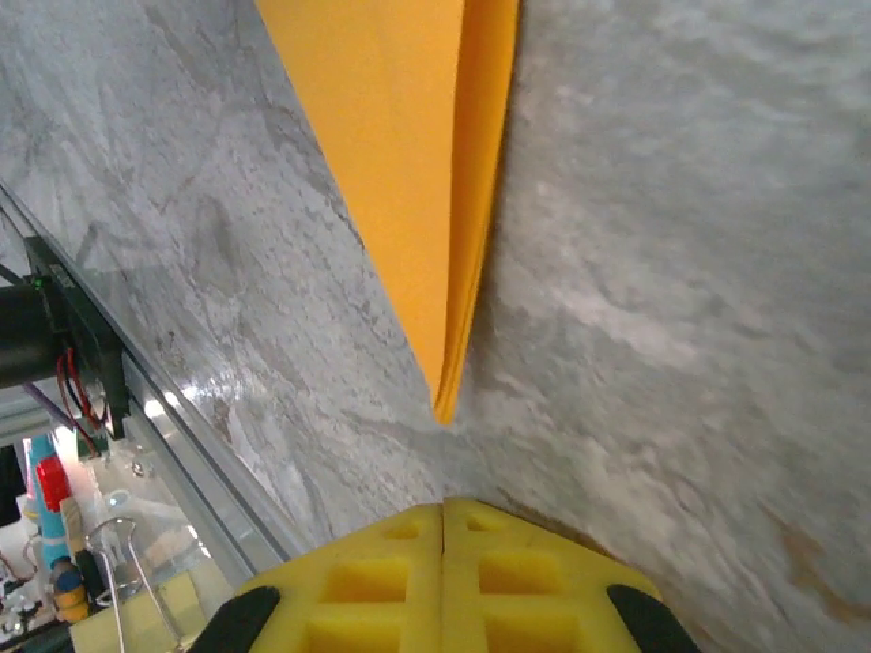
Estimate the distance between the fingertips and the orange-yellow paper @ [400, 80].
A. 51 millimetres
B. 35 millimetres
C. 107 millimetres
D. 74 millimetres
D.
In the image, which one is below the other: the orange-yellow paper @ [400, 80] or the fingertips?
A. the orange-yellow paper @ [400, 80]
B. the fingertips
B.
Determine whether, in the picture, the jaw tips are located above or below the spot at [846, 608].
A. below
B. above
B.
